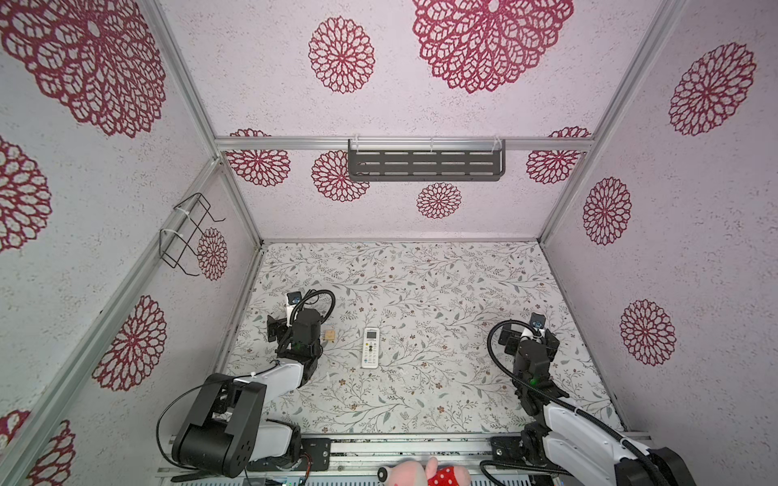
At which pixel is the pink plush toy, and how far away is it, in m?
(405, 472), 0.674 m
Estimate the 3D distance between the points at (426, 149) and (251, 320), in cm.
79.9
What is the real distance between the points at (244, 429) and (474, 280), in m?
0.874
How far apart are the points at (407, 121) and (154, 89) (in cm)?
65.0
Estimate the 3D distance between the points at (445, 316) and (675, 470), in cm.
63.9
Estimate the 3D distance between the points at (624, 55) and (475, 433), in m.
1.060
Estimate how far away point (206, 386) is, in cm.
46.1
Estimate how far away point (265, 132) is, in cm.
93.4
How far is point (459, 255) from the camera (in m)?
1.195
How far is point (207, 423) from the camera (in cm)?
44.6
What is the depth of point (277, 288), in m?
1.082
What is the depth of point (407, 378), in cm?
88.3
